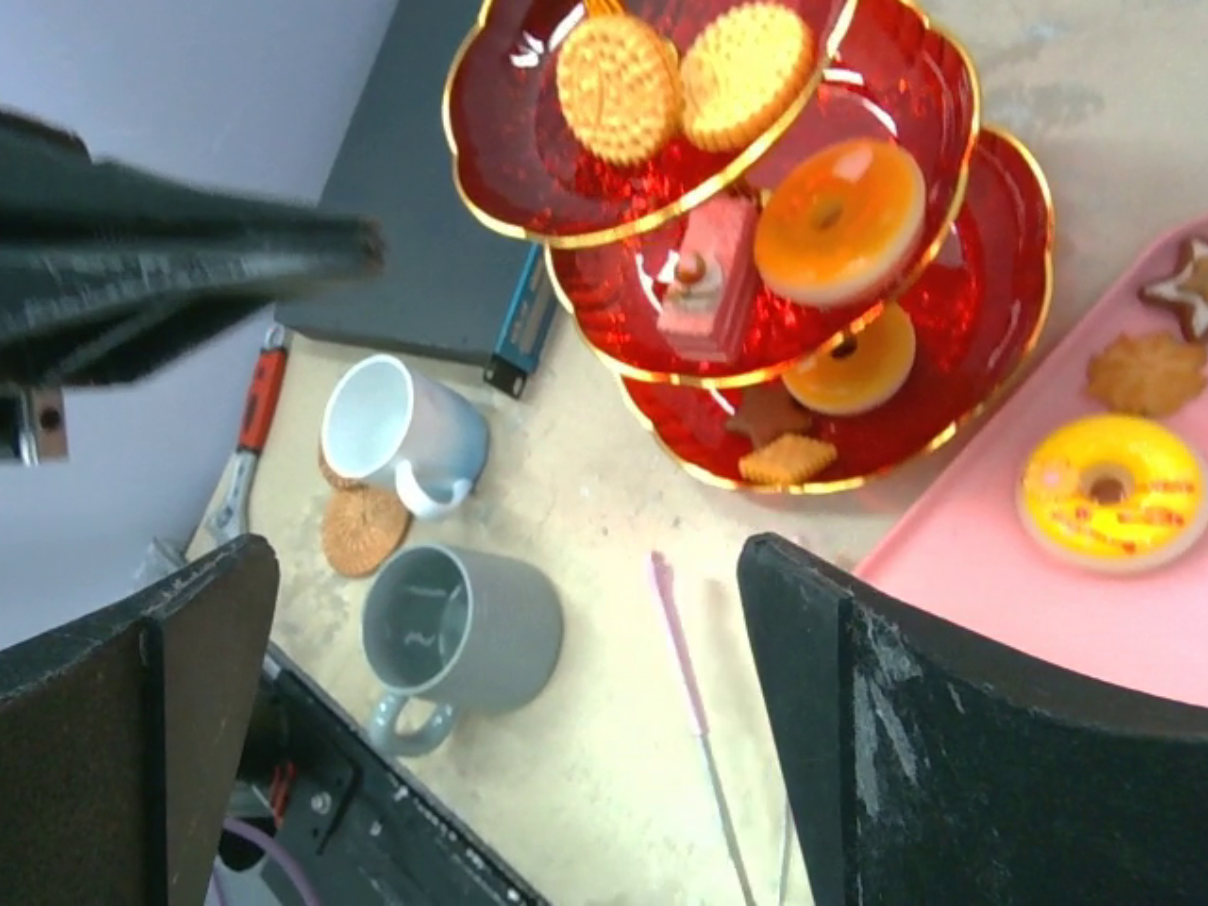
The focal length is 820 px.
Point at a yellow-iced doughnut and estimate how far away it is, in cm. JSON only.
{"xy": [1114, 489], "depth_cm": 34.2}
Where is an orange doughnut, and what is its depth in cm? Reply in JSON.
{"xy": [842, 212], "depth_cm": 32.5}
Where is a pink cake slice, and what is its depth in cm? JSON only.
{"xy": [703, 319], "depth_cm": 34.5}
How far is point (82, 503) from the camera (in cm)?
75.4
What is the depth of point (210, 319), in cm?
18.2
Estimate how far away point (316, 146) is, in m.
0.809
